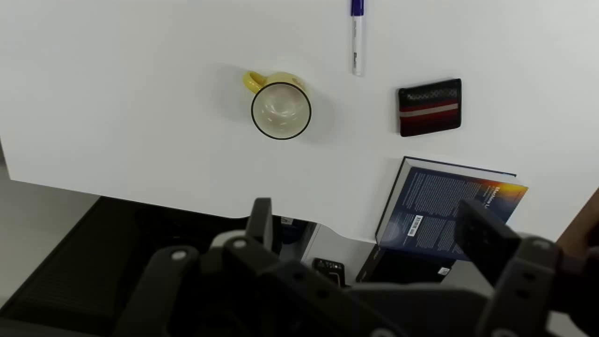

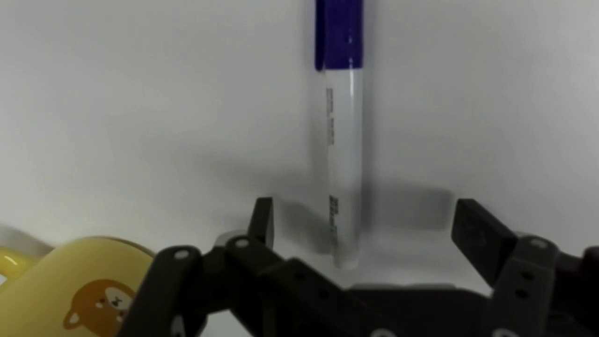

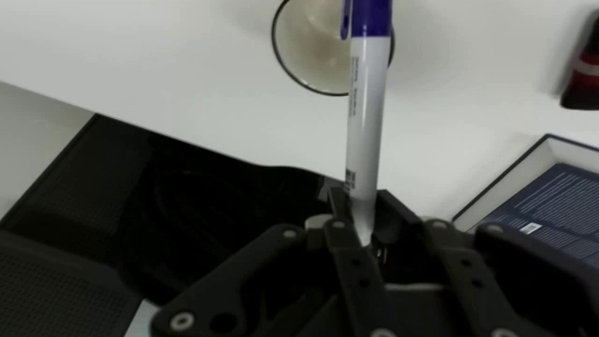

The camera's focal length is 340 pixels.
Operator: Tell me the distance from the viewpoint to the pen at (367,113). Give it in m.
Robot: about 0.144 m
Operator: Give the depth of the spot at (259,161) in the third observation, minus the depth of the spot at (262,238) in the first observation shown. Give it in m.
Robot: 0.427 m
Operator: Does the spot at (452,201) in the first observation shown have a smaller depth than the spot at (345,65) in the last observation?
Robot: no
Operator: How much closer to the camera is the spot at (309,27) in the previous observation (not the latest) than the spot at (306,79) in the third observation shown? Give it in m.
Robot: 0.154 m
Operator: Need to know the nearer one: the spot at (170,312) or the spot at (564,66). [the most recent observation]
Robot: the spot at (170,312)
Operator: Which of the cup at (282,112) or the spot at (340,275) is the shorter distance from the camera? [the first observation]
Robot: the cup at (282,112)
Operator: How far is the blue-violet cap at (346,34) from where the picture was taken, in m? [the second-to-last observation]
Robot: about 0.135 m
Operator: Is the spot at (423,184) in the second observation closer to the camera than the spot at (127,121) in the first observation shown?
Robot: yes
